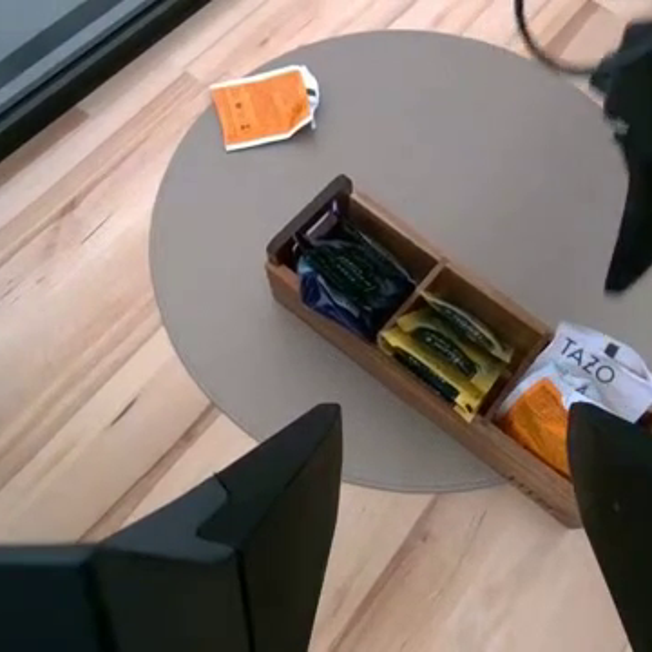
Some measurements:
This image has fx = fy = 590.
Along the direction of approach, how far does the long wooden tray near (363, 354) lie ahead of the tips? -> 8.8 in
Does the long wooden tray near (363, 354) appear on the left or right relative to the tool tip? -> left
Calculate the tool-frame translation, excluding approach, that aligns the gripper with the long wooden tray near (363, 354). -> 1.4 in to the left; 3.0 in down
